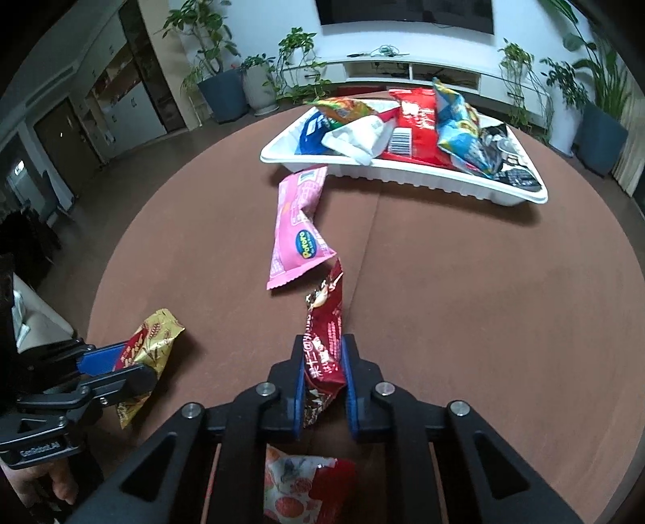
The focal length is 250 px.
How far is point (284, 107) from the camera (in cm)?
179.3
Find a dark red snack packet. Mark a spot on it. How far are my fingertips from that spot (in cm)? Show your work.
Where the fingertips would meet: pixel (325, 347), depth ≈ 12.9 cm
Dark red snack packet: pixel (327, 319), depth ≈ 11.2 cm
Ahead = object depth - fingertip depth = 11.2 - 12.9 = -1.7 cm
Right of the fingertips ≈ 0.1 cm
Down from the fingertips ≈ -1.8 cm
Distance = √(ahead² + right² + down²) = √((-1.7)² + 0.1² + (-1.8)²) = 2.5 cm
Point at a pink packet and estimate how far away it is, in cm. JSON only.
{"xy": [298, 226], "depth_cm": 17.1}
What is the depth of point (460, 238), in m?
0.17
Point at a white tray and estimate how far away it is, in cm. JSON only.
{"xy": [403, 173], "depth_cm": 19.7}
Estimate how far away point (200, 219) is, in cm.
24.5
